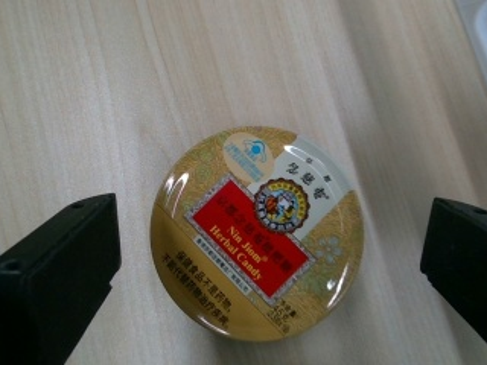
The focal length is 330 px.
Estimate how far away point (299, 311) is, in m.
0.105
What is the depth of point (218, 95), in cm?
13.7
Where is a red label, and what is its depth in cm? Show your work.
Pixel: (262, 251)
Endpoints: (210, 199), (288, 279)
Apparent span = sqrt((288 - 210)**2 + (279 - 199)**2) = 112 px
True span ~ 3.6 cm
Depth = focal length * true span / apparent span = 330 * 3.6 / 112 = 10.6 cm
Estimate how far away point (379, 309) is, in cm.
12.7
